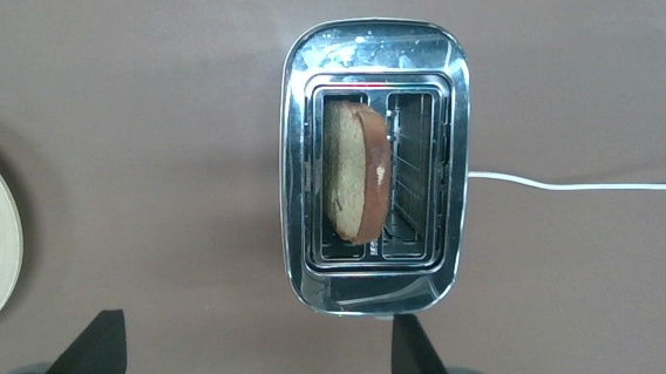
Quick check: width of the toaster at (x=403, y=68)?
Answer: around 154 millimeters
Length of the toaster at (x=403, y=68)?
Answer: around 248 millimeters
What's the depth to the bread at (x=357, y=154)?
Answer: around 333 millimeters
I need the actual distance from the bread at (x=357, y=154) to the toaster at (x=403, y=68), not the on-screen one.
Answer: around 82 millimeters
